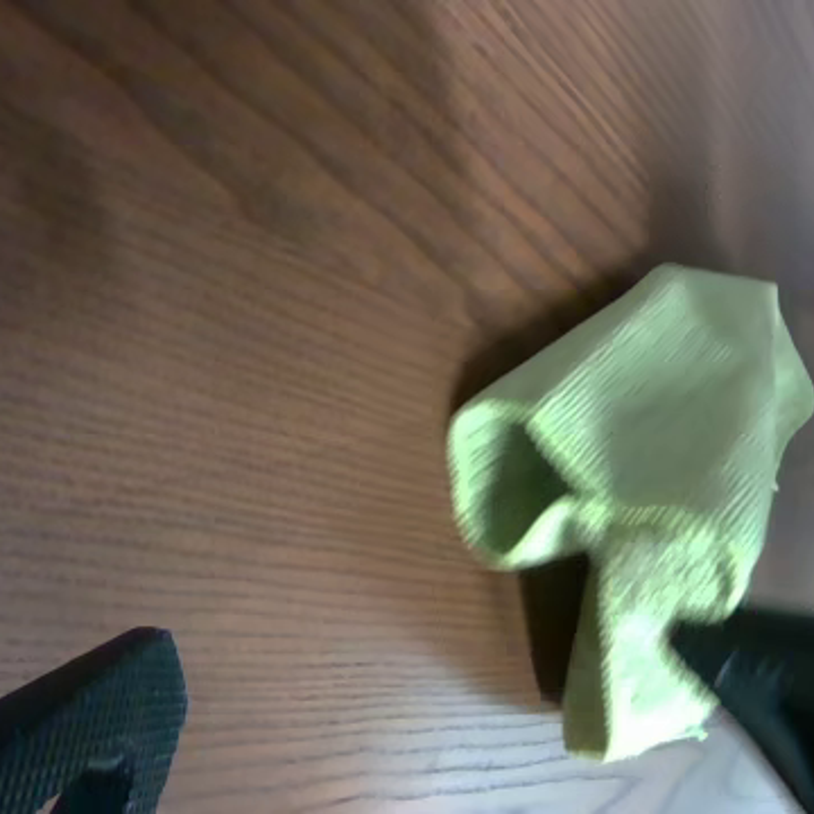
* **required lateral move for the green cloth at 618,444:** Right
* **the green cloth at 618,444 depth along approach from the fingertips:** 0.124 m
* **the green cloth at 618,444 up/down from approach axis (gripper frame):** Down 0.035 m
